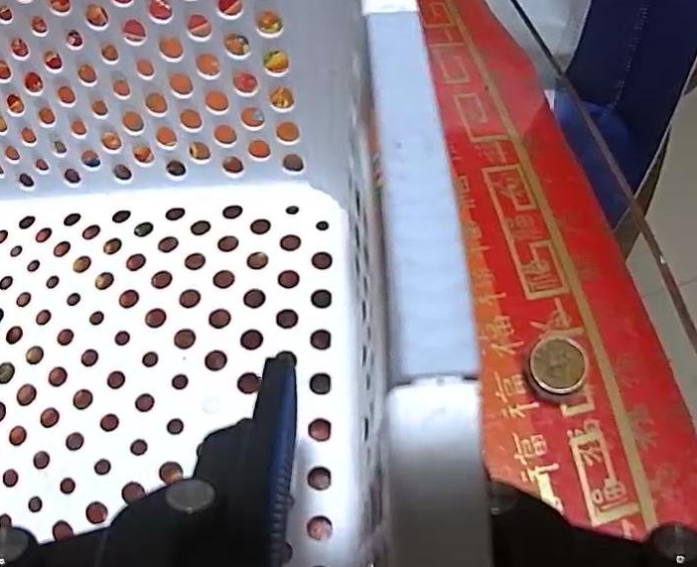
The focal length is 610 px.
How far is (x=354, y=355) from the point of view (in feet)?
0.648

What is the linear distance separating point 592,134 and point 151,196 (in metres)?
0.199

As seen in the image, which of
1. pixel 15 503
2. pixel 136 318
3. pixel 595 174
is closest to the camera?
pixel 15 503

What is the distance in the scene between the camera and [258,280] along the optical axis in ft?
0.700

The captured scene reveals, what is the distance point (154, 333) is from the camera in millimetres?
205

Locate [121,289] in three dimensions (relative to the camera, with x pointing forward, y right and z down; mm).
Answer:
(214, -82, 3)

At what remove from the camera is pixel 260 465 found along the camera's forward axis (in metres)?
0.094

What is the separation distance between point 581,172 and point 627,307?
0.223 feet

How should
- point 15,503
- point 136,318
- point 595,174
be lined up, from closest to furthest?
point 15,503
point 136,318
point 595,174

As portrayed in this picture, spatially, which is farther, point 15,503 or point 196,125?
point 196,125

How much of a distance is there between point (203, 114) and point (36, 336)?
4.01 inches

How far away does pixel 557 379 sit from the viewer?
20.5cm

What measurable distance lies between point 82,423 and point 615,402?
18.2cm

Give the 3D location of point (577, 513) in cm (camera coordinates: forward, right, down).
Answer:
(18.4, 7.5, 7.7)

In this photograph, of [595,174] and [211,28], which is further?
[595,174]

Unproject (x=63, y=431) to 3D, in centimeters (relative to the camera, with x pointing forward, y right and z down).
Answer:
(18.8, -9.5, 5.2)

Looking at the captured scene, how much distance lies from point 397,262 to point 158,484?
0.135 meters

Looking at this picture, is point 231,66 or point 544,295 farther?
point 544,295

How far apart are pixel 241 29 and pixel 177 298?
0.309 ft

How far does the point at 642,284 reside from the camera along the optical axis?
0.227 metres

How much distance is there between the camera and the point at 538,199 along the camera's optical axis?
250mm

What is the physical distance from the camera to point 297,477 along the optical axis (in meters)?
0.178

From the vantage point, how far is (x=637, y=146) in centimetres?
53.9
